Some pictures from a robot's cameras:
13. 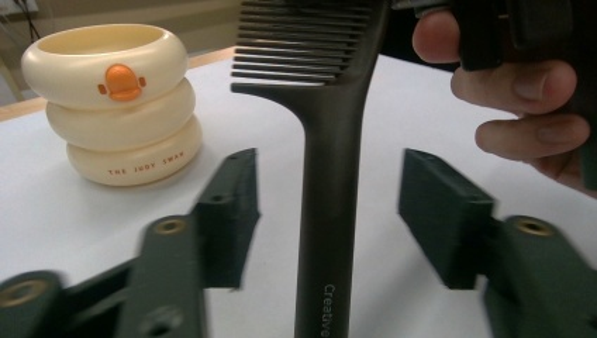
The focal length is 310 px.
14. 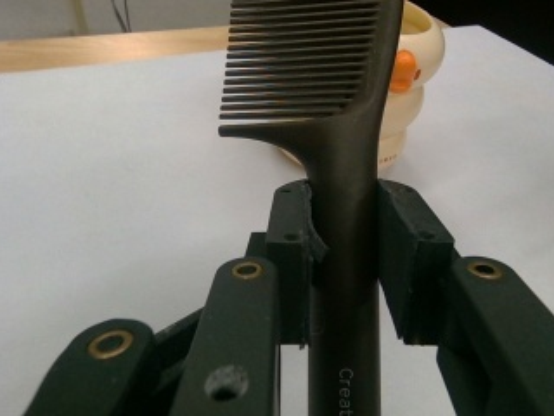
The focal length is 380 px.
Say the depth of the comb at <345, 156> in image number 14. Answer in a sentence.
That's 88 mm.
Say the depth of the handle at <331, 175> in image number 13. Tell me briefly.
82 mm.
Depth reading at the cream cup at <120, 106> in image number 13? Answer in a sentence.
It's about 194 mm away.
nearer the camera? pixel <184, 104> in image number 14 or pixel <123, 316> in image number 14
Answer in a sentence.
The nearer one is pixel <123, 316> in image number 14.
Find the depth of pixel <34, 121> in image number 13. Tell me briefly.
314 mm.
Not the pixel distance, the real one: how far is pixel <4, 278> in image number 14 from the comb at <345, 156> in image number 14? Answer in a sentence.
My estimate is 180 mm.
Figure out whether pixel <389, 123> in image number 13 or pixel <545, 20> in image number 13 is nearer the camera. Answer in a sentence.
The closer one is pixel <545, 20> in image number 13.
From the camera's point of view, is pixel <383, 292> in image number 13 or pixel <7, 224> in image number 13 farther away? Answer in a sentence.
I think pixel <7, 224> in image number 13.
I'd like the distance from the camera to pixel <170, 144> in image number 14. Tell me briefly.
267 mm or so.
